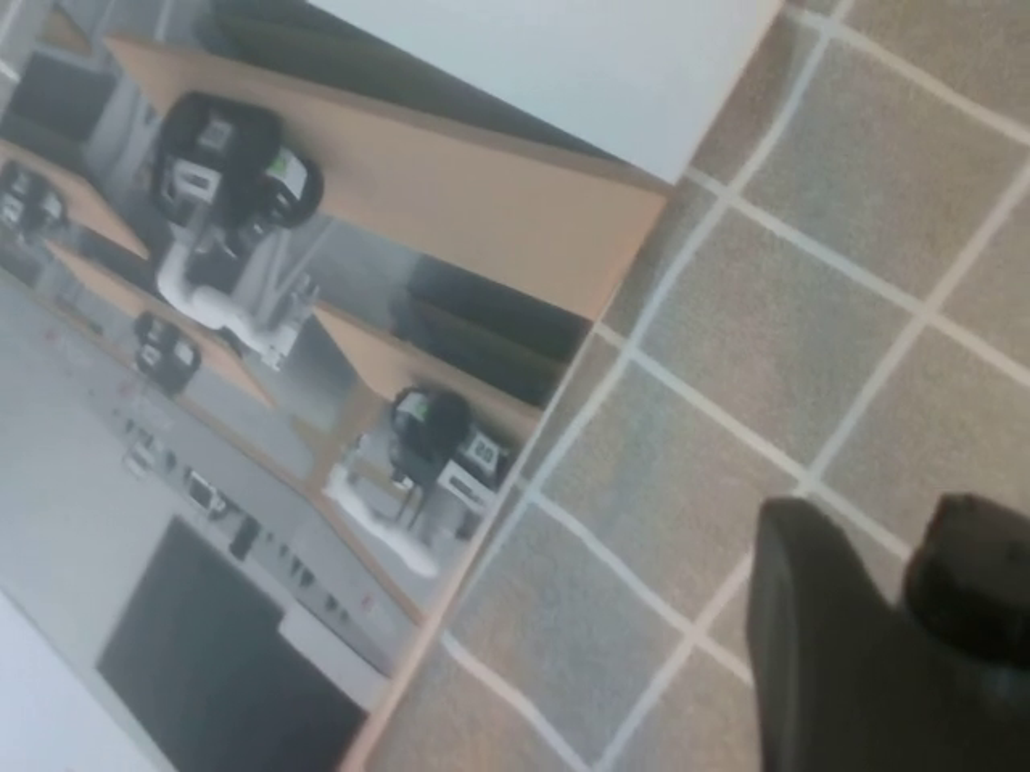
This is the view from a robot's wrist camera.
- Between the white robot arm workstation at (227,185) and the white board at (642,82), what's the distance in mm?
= 120
